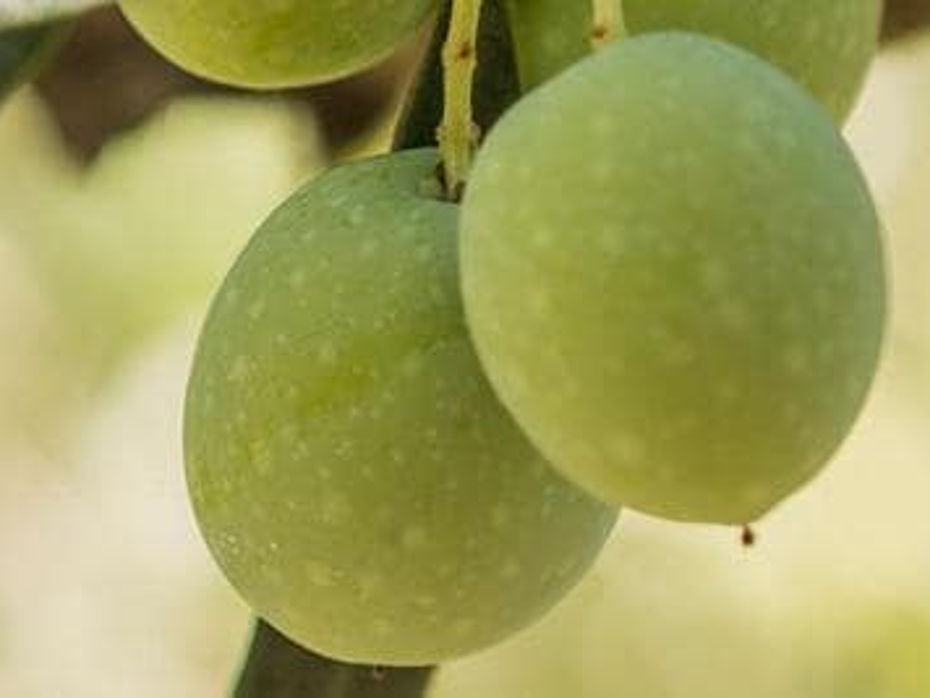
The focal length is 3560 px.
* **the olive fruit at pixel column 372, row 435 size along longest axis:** 2.2 centimetres.
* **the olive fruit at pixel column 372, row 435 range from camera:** 16.2 centimetres.
